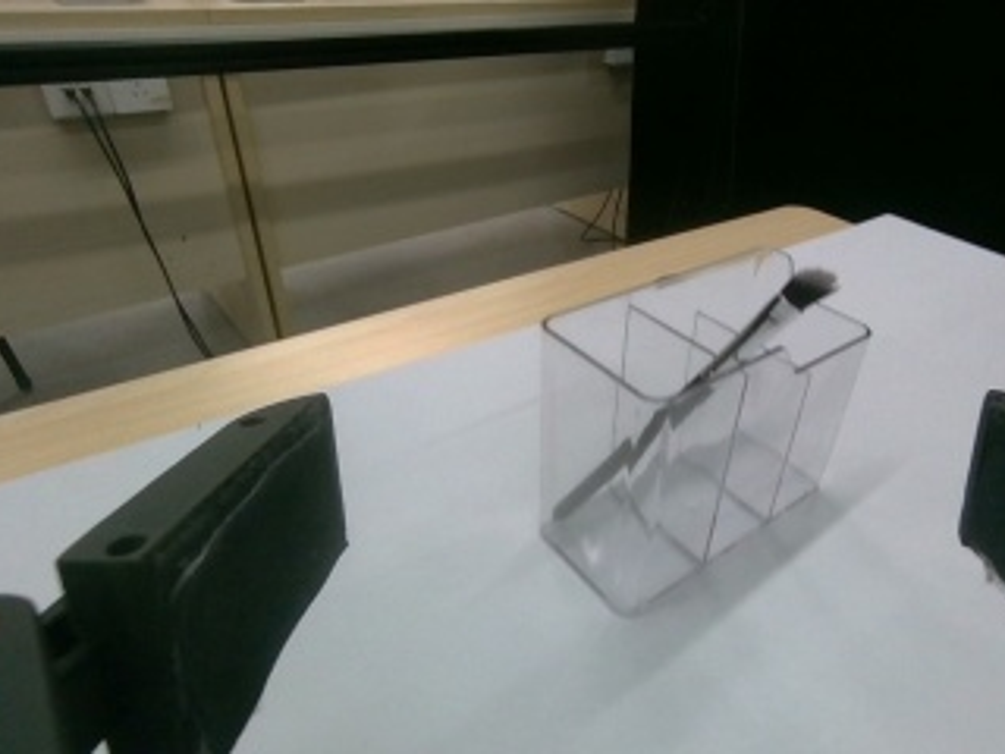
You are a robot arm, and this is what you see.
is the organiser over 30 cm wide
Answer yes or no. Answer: No.
